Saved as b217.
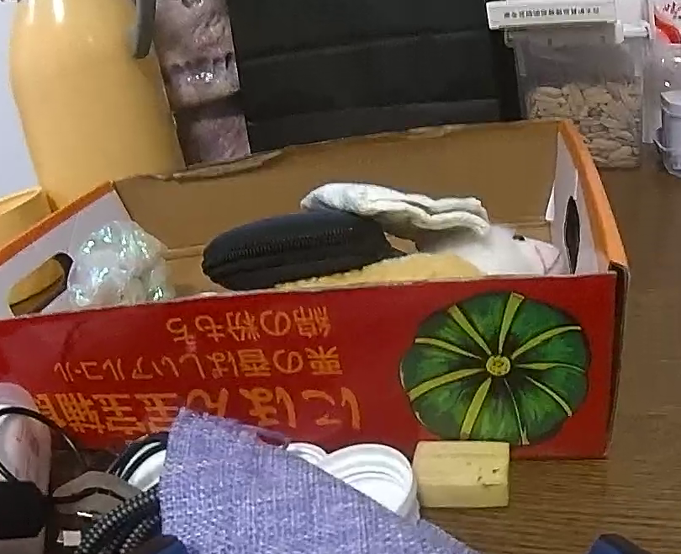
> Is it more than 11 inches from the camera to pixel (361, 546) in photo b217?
no
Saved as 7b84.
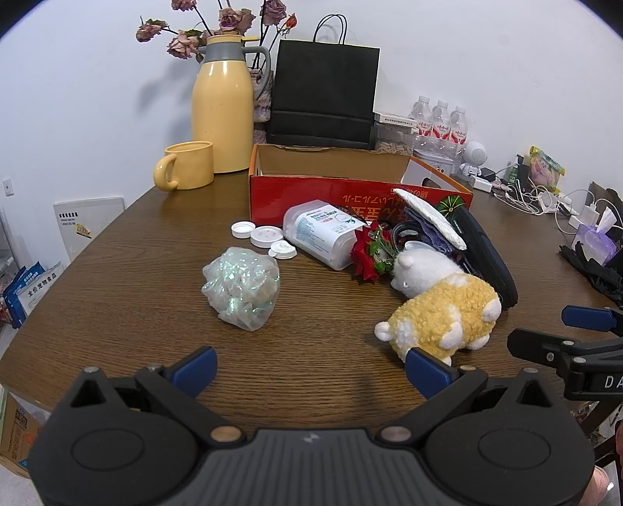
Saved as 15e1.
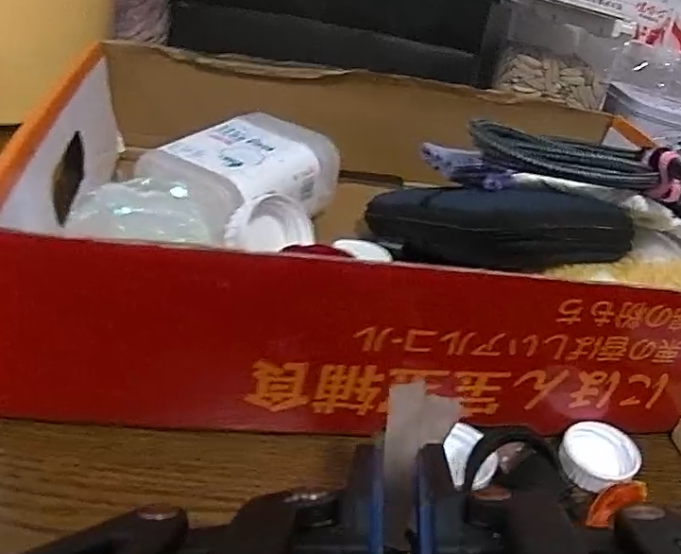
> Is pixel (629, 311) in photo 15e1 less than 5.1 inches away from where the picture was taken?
no
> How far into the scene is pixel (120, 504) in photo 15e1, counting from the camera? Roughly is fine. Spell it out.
eight inches
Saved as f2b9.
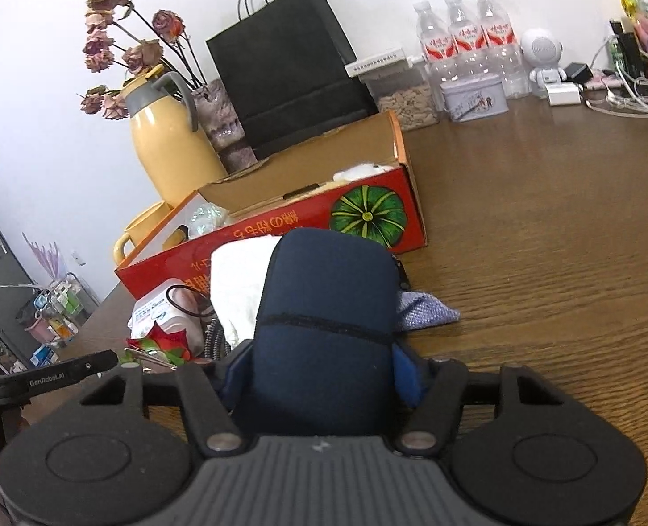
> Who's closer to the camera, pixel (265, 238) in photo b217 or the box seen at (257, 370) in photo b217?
the box seen at (257, 370) in photo b217
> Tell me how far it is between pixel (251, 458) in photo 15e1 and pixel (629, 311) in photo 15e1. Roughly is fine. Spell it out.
five inches
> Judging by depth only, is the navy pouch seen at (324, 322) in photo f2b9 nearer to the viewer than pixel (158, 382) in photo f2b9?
no
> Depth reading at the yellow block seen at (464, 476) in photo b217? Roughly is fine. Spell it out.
seven inches
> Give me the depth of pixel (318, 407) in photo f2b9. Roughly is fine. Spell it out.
four inches
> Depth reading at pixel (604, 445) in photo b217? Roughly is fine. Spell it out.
seven inches
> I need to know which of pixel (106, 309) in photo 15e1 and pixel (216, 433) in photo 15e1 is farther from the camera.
pixel (216, 433) in photo 15e1
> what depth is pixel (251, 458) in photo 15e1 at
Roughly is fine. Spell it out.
nine inches
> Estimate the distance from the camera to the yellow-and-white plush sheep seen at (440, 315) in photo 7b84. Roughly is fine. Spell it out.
seven inches
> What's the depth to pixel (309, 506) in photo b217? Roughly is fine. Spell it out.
five inches
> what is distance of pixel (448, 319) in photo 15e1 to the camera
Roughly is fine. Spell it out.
eight inches
